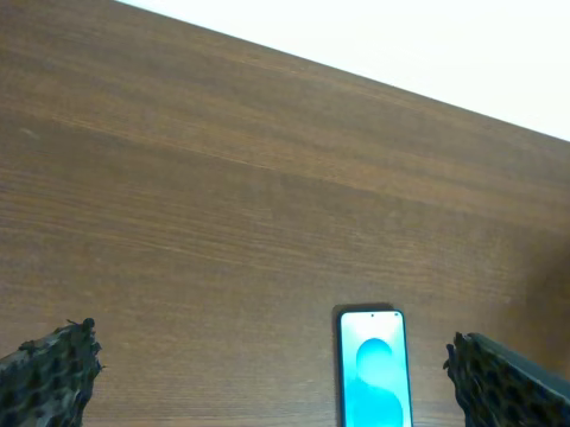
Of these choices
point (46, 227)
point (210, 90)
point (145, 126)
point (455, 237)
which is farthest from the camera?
point (455, 237)

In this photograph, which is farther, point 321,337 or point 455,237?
point 455,237

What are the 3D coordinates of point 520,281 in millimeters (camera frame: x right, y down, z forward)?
(302, 88, 492)

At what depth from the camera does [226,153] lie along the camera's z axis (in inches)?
15.95

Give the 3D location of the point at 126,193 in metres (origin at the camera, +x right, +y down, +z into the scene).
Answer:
(-0.150, -0.019, 0.363)

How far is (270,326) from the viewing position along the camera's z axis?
14.82 inches

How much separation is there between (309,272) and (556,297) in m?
0.350

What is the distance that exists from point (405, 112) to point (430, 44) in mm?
90

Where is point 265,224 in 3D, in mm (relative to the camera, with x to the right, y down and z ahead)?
(-20, 12, 401)

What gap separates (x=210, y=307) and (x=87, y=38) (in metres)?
0.299

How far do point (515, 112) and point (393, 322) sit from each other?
0.355 metres

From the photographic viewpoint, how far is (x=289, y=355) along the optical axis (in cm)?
37.6

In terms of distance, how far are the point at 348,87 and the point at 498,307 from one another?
32.8cm

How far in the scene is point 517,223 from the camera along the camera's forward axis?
0.515 meters

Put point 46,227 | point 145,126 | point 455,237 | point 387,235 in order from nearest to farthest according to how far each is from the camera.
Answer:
point 46,227 < point 145,126 < point 387,235 < point 455,237

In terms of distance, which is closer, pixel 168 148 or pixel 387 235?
pixel 168 148

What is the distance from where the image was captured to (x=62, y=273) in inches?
12.99

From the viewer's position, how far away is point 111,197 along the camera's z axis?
1.175 feet

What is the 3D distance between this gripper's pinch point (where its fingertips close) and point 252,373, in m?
0.291

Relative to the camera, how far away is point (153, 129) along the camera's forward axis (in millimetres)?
386

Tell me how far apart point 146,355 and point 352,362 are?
7.76 inches

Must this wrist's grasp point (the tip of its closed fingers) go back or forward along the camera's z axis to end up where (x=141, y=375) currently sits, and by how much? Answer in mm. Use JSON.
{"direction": "forward", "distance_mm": 235}

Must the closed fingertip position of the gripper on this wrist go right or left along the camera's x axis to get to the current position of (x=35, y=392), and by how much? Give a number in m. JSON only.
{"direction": "left", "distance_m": 0.046}

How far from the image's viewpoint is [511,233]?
50.8cm

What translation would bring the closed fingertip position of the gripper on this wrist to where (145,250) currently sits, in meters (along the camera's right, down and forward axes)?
(-0.128, 0.001, 0.261)

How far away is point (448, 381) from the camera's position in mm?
425

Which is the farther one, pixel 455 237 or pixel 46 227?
pixel 455 237
